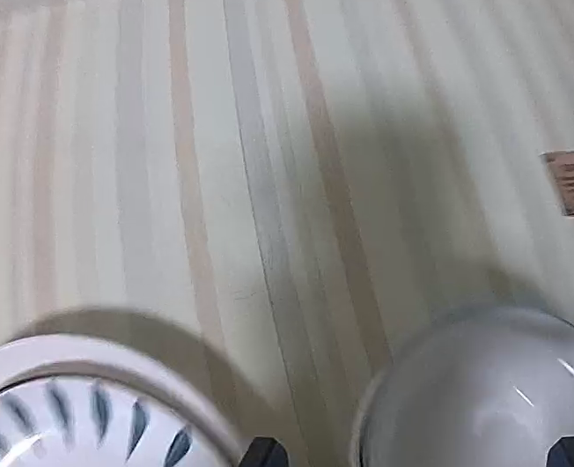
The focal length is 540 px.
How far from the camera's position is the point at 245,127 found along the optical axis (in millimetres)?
341

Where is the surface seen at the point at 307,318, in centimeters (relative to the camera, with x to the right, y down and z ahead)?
(1.1, 4.7, 29.7)

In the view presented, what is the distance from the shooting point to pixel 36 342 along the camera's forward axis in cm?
24.1

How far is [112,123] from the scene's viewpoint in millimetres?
339

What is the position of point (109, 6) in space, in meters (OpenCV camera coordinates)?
(-0.143, -0.174, 0.376)

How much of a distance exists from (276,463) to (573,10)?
0.474 metres

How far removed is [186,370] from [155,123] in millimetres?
156

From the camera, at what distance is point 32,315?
0.289m

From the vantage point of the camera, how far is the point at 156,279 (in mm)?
301

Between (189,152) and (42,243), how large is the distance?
106 millimetres

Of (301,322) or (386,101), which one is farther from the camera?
(386,101)

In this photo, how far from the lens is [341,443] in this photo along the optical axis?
0.894 feet

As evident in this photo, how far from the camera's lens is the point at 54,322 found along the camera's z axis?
28.8cm

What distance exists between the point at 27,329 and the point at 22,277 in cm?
3.2

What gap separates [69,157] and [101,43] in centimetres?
9.4

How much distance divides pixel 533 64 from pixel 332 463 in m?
0.328

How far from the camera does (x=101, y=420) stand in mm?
245

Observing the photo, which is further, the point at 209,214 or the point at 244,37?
the point at 244,37

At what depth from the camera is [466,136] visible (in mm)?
350

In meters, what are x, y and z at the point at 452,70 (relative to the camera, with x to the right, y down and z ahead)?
(0.116, -0.122, 0.371)
